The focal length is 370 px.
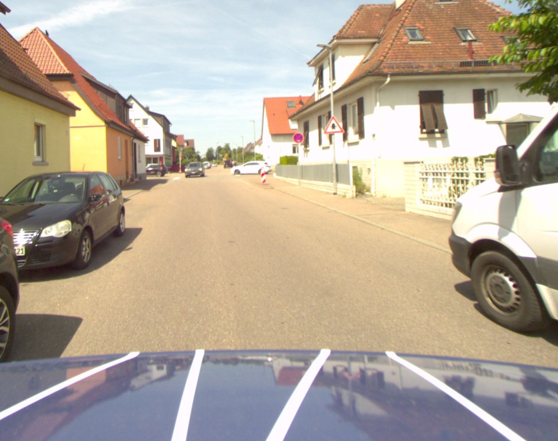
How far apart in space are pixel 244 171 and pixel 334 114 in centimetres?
2211

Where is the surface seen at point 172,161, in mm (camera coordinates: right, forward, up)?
(-19670, 65243, 10559)

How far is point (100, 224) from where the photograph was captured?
19.3 feet

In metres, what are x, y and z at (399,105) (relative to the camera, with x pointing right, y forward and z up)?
(4.45, 14.98, 4.47)

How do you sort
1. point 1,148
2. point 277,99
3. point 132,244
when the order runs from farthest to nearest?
point 277,99 > point 1,148 > point 132,244

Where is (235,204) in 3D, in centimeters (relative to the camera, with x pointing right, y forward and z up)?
(-173, 1423, 62)

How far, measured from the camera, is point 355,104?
17.0 m

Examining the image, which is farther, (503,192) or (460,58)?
(460,58)

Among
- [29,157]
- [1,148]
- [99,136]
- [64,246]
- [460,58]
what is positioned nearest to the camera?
[64,246]

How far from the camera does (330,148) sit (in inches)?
791

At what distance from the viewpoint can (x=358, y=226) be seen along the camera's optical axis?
10037 mm

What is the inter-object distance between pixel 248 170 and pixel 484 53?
26626 millimetres

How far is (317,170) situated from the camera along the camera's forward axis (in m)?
19.0

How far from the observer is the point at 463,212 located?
4314 mm

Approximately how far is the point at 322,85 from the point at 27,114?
15.8m

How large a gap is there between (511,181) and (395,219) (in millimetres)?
7233

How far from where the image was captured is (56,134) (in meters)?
11.7

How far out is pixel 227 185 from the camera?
24.3m

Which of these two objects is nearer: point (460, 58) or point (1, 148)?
point (1, 148)

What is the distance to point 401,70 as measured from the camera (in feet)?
48.2

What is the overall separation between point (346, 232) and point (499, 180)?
5.87 m

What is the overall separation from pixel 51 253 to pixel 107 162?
15800 mm

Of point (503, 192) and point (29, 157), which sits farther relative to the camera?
point (29, 157)
